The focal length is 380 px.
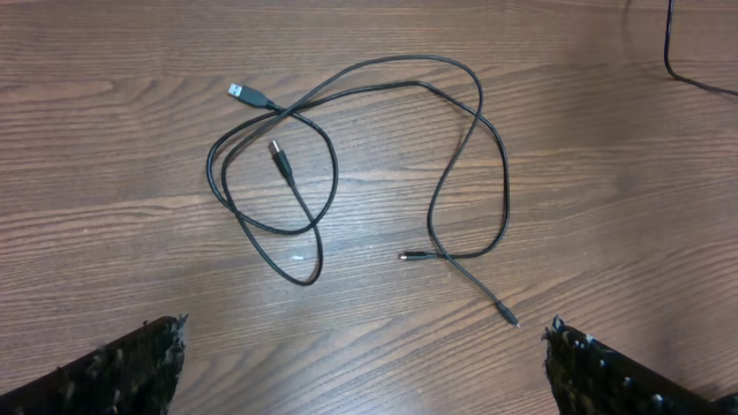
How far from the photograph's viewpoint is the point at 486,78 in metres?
0.485

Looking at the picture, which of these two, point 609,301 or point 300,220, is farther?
point 609,301

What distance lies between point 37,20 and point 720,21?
953mm

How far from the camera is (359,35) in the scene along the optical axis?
0.448 metres

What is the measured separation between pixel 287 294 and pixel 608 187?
0.445m

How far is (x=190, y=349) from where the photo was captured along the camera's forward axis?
1.156 ft

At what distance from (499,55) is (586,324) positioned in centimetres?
36.4

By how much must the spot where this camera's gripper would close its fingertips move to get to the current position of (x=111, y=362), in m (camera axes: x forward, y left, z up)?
(-0.026, 0.047, 0.005)

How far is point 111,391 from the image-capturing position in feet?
0.227

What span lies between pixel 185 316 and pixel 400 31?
402 mm

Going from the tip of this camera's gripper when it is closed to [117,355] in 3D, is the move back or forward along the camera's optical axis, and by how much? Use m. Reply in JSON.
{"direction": "back", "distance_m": 0.025}

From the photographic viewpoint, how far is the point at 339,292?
15.60 inches

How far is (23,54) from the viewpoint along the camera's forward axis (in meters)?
0.354

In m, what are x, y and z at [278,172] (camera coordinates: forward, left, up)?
(0.399, 0.098, 0.038)

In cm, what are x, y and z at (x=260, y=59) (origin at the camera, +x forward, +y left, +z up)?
(41.2, 12.2, 16.4)

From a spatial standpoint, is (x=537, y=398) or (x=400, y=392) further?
(x=537, y=398)

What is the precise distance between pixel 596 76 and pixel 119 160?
61.3cm

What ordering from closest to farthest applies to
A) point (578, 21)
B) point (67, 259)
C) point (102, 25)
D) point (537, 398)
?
point (67, 259), point (102, 25), point (537, 398), point (578, 21)

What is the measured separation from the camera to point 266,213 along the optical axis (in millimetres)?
389

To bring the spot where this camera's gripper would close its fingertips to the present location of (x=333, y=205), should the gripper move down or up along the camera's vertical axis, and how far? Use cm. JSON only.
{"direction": "up", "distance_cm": 3.6}

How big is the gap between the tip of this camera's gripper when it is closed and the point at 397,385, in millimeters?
341

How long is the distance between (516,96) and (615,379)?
48.1cm

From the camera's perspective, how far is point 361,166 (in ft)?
1.388

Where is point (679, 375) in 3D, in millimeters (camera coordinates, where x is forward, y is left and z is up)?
(492, -410, -222)

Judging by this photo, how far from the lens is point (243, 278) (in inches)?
14.72

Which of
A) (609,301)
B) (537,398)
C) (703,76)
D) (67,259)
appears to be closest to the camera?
(67,259)
